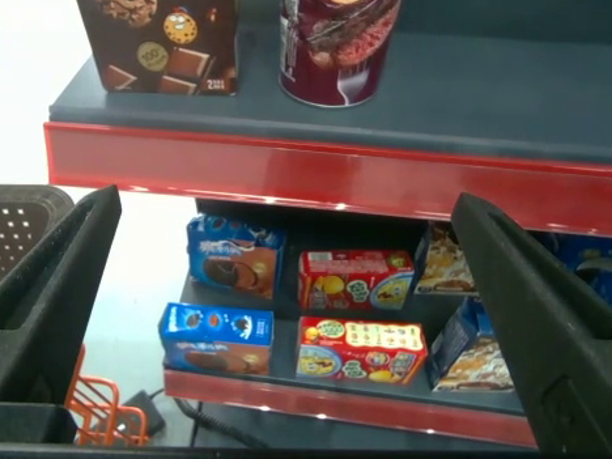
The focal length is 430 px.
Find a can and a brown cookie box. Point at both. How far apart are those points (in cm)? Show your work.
Can: at (338, 20), depth ≈ 22.9 cm
Brown cookie box: at (161, 29), depth ≈ 24.8 cm
Offset in the image plane ≈ 9.9 cm
Depth offset = 24.8 - 22.9 = 1.9 cm
Distance = √(offset in the image plane² + depth offset²) = √(9.9² + 1.9²) = 10.1 cm
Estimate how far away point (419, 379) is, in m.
0.544
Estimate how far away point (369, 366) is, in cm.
51.6
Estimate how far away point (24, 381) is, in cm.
7.5
